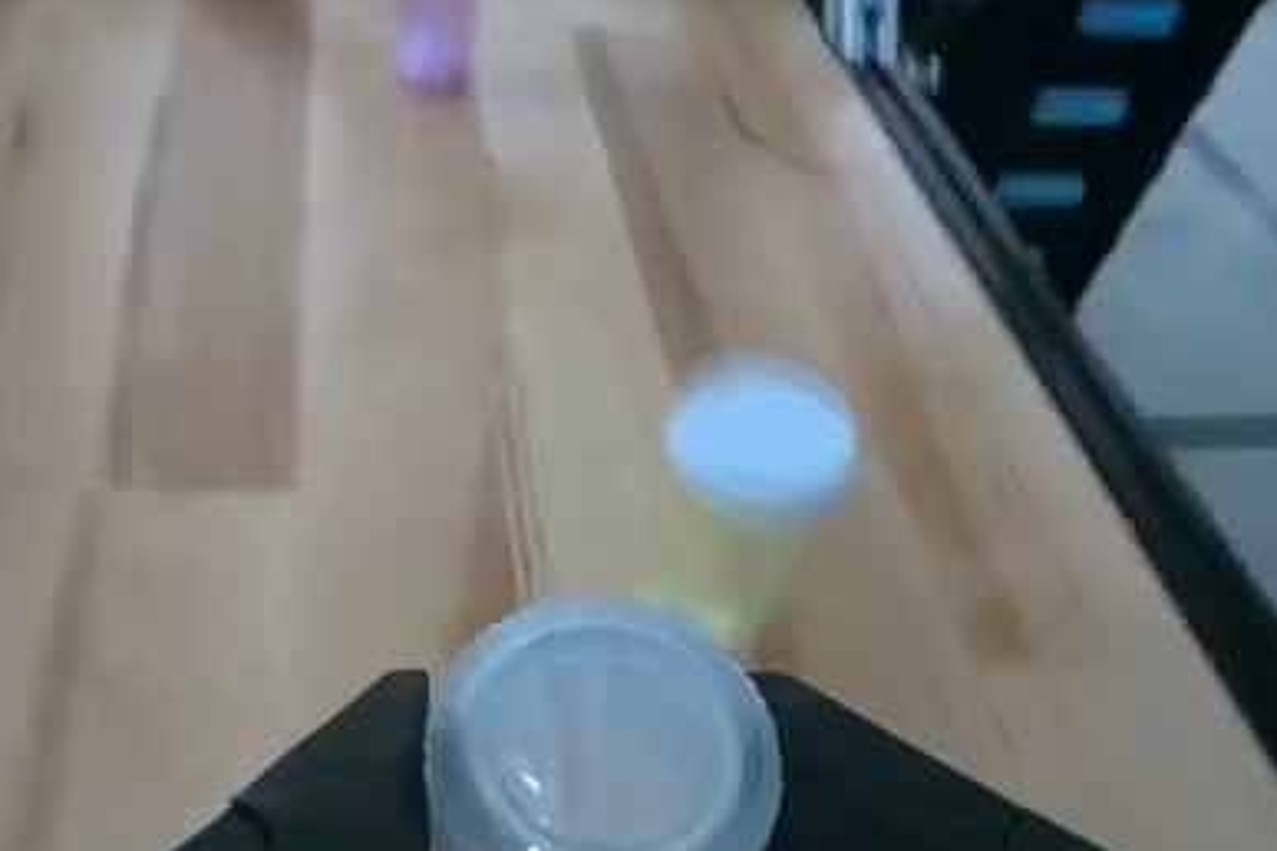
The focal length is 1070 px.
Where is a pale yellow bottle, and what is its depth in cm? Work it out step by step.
Position in the image: (760, 443)
Endpoints: (664, 445), (811, 534)
Size in the image = √((811 - 664)² + (534 - 445)²) = 172 px
True size ≈ 2.6 cm
Depth = focal length × true size / size in the image = 1070 × 2.6 / 172 = 16.2 cm
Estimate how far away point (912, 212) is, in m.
0.314
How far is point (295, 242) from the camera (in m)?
0.280
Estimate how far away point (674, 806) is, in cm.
9.2
